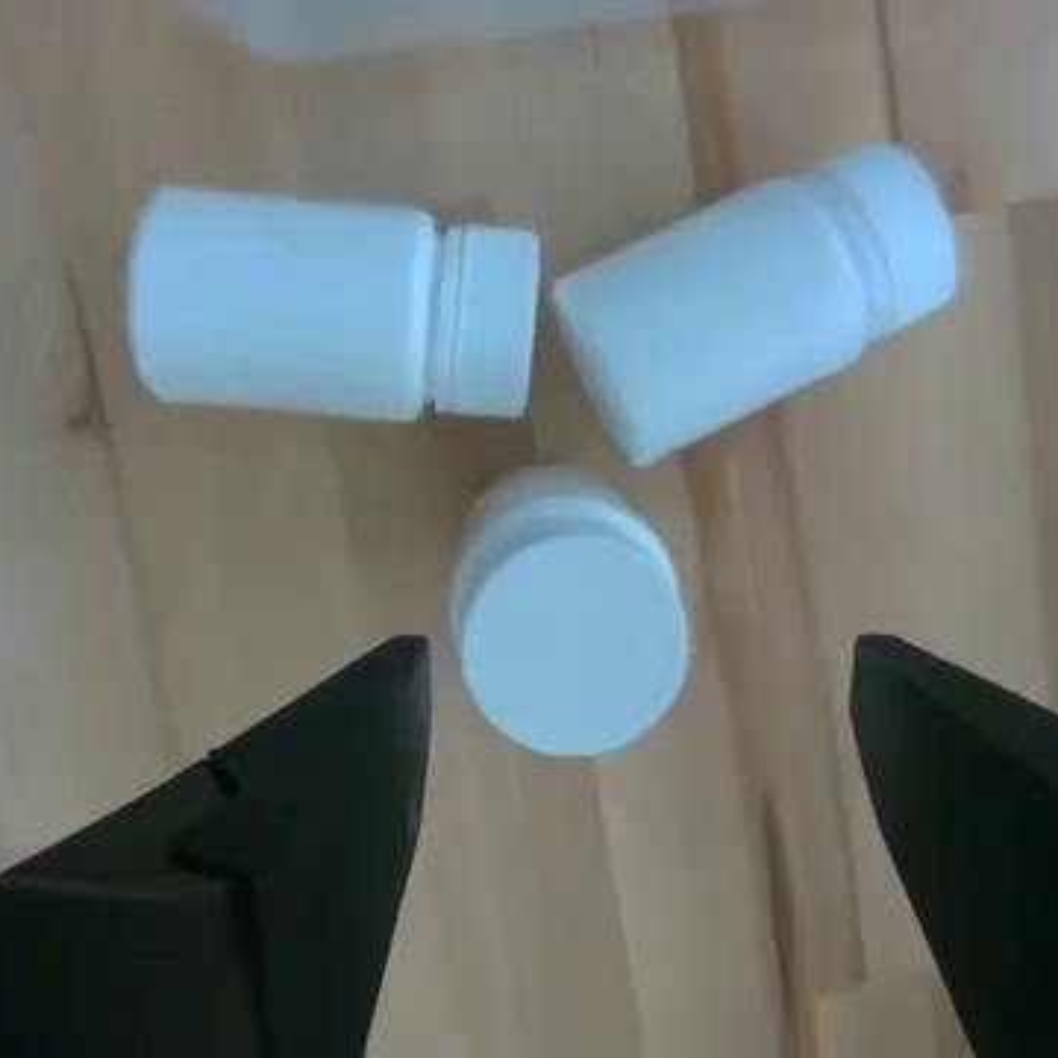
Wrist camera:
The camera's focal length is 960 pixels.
How long is the bottle near <745, 298> in actual size?
Answer:
7.3 centimeters.
For a two-finger grasp, how wide is the bottle near <745, 298>?
Answer:
3.7 centimeters.
Which lies at the greater depth: the white cap near <568, 598> or the bottle near <745, 298>?
Answer:
The bottle.
